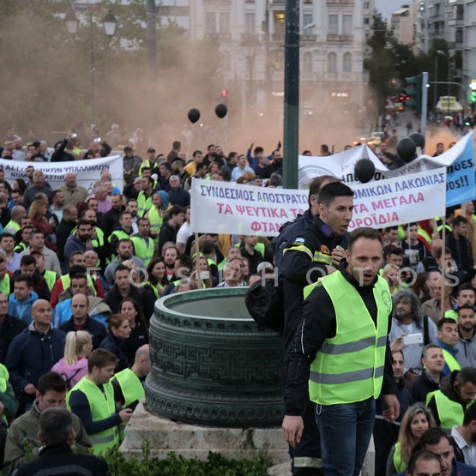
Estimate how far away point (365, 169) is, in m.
15.39
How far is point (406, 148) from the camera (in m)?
18.72
